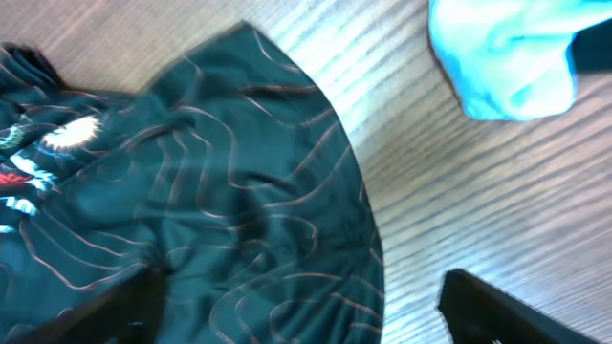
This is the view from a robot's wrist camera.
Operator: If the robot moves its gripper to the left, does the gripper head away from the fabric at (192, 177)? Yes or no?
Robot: No.
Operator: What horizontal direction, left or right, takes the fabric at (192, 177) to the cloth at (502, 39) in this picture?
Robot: Right.
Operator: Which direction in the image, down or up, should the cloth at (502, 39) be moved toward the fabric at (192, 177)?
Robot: Down.
